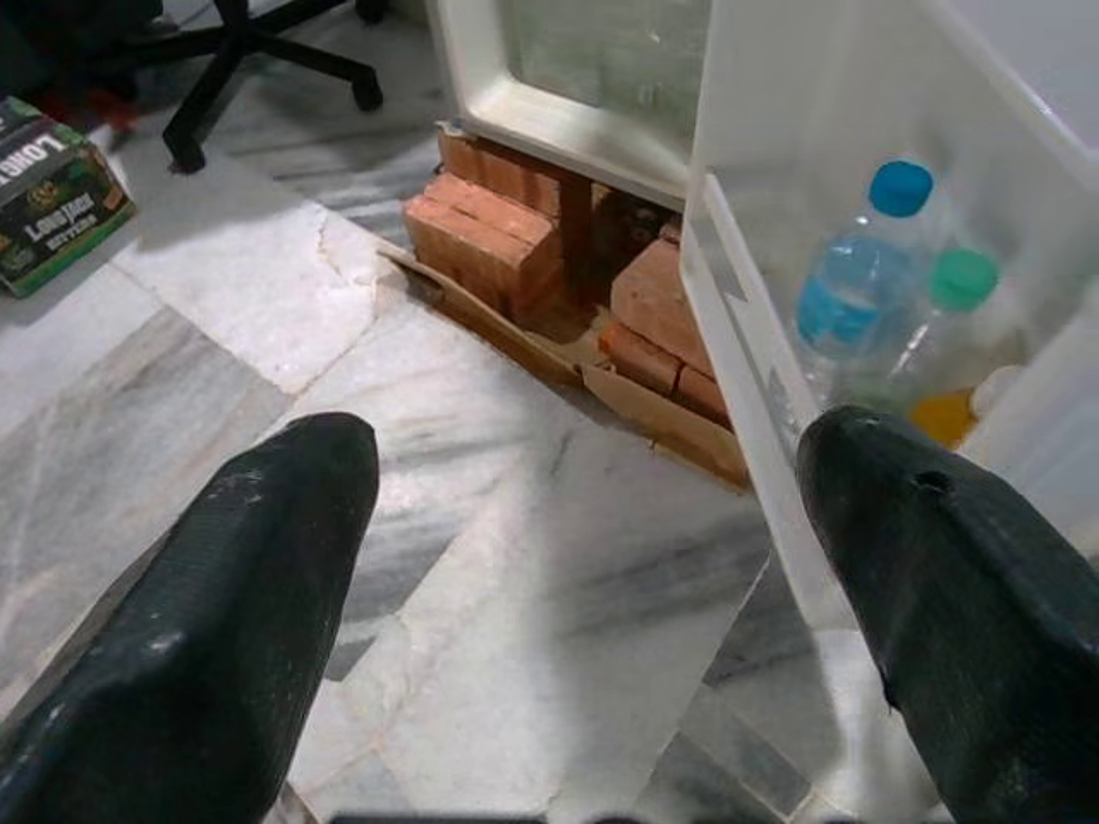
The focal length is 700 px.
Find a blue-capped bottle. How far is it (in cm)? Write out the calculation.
Location: (868, 270)
Edge pixels: (821, 250), (903, 304)
Apparent span = sqrt((903 - 821)^2 + (304 - 250)^2) = 98 px
Physical span: about 6.1 cm
Distance from the camera = focal length * physical span / apparent span = 700 * 6.1 / 98 = 43.6 cm
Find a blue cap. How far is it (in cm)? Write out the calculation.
Location: (902, 184)
Edge pixels: (872, 180), (928, 198)
Apparent span = sqrt((928 - 872)^2 + (198 - 180)^2) = 59 px
Physical span: about 3.0 cm
Distance from the camera = focal length * physical span / apparent span = 700 * 3.0 / 59 = 35.6 cm
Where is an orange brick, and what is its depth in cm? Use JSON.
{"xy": [649, 304], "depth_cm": 76.3}
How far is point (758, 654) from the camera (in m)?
0.73
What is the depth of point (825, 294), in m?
0.44
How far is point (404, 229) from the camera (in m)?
1.10
